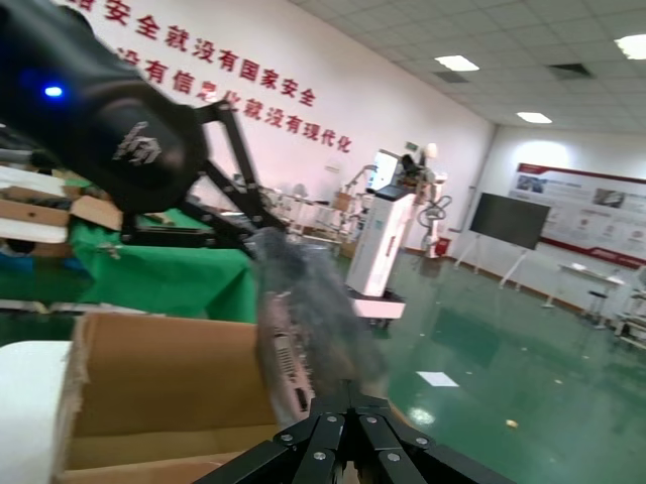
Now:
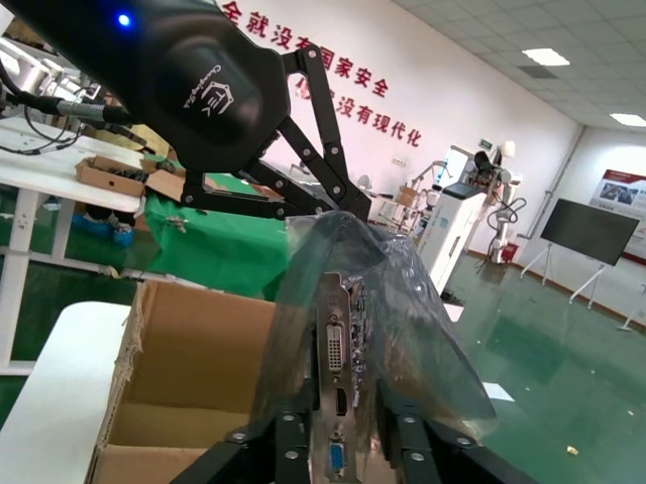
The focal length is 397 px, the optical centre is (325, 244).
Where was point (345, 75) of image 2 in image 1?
[271, 86]
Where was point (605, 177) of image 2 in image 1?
[518, 170]
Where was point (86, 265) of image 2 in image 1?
[7, 303]
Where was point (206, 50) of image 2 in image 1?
[130, 110]
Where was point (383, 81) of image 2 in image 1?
[309, 90]
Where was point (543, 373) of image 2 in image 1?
[482, 356]
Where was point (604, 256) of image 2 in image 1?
[524, 242]
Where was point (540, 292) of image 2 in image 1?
[474, 281]
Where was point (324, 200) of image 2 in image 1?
[248, 227]
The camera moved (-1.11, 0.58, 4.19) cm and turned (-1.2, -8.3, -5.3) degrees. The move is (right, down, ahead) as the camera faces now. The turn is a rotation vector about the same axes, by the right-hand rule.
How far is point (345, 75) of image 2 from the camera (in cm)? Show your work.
Same point in image 1: (271, 86)
Lens distortion: small
Corrected for the turn = (271, 86) rotated by (1.2, 8.3, 5.3) degrees = (344, 76)
Shift in x = 344 - 345 = -1 px, too small to triangulate
Depth ≈ 594.8 cm
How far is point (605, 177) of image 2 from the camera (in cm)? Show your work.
Same point in image 1: (518, 170)
Lens distortion: small
Corrected for the turn = (518, 170) rotated by (1.2, 8.3, 5.3) degrees = (603, 177)
Shift in x = 603 - 605 = -2 px, too small to triangulate
Depth ≈ 670.5 cm
